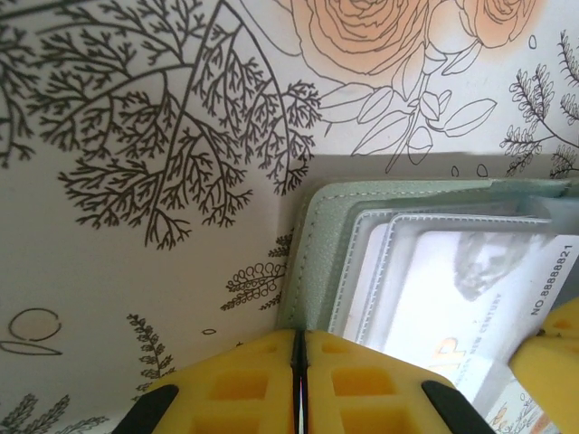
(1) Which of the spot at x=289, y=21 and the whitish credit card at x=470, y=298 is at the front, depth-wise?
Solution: The nearer one is the spot at x=289, y=21.
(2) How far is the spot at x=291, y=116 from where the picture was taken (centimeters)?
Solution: The camera is 7.0 centimeters from the spot at x=291, y=116.
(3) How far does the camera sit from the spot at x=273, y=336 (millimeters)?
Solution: Looks like 84 millimeters.
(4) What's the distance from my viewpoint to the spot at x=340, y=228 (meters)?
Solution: The spot at x=340, y=228 sits about 0.082 meters away.
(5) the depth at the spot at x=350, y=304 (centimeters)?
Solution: Looks like 9.1 centimeters.
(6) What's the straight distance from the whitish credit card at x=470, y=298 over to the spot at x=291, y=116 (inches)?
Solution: I'd say 2.9 inches.
